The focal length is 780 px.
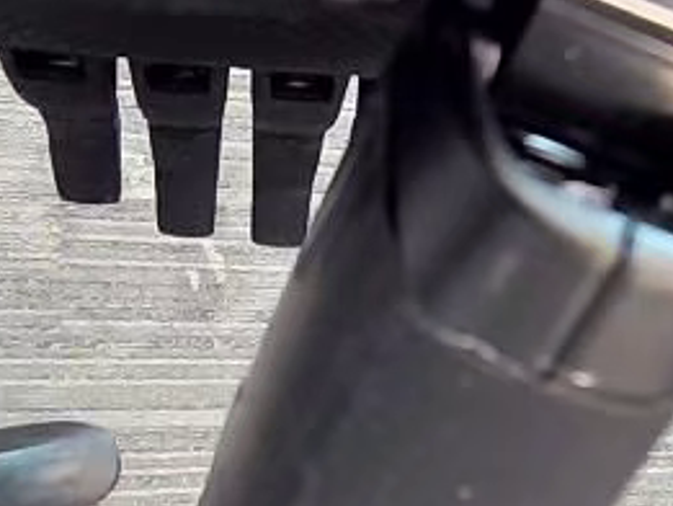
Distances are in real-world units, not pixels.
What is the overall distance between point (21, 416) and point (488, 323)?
0.607 meters

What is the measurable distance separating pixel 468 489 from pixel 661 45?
0.037m

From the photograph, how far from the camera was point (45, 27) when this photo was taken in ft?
0.269

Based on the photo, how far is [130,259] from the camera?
634 mm

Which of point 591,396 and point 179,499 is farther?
point 179,499

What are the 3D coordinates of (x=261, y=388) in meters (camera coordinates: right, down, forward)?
(-0.007, 0.013, 0.076)

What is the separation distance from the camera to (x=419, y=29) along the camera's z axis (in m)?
0.062

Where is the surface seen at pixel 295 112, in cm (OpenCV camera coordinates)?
(-0.7, -2.3, 12.6)

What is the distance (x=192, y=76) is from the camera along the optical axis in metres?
0.123

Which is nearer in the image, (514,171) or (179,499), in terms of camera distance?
(514,171)

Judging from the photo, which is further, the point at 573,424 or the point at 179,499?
the point at 179,499

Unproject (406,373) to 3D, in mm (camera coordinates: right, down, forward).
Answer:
(5, 9, 60)

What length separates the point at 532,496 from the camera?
0.065 meters

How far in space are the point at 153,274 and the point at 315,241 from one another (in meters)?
0.588

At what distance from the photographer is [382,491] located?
67 millimetres

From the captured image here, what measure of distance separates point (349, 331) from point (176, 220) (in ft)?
0.410

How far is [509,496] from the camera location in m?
0.065

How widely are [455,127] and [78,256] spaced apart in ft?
1.998

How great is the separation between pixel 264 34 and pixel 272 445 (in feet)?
0.136

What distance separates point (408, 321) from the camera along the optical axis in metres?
0.058

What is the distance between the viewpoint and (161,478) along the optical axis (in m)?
0.614
